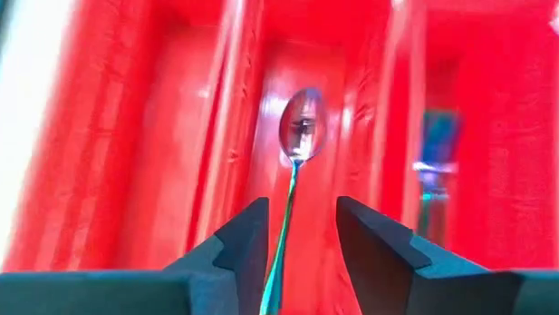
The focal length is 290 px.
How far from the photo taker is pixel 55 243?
18.8 centimetres

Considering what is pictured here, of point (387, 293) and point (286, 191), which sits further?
point (286, 191)

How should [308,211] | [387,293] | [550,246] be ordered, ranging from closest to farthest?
[387,293] < [550,246] < [308,211]

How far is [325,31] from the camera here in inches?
10.02

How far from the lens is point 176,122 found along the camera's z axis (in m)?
0.264

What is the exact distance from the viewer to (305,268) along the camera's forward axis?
249 millimetres

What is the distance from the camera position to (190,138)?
26.2cm

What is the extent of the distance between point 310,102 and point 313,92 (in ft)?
0.033

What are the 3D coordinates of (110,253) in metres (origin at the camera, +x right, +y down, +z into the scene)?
(-0.140, 0.080, 0.241)

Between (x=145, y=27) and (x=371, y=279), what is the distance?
0.840ft

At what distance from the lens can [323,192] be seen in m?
0.255

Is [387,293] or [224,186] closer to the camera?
[387,293]

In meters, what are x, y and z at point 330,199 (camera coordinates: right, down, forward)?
(0.044, 0.036, 0.254)

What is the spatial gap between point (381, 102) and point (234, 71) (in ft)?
0.301

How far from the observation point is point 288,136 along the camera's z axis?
0.258 m

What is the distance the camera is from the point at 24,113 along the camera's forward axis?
268 mm

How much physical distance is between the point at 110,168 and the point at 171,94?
0.084 meters

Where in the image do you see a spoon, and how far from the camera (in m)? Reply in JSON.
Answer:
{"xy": [300, 128], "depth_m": 0.258}
